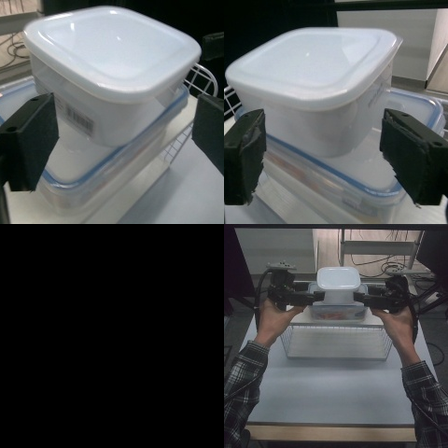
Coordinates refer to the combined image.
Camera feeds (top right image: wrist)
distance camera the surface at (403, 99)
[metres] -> About 0.21 m.
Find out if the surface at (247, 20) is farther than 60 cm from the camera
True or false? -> True
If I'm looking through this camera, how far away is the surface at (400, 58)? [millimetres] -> About 1678 mm.
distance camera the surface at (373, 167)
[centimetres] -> The depth is 16 cm.
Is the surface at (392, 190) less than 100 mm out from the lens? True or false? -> False
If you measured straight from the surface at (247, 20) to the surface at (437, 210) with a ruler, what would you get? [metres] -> My estimate is 1.31 m.
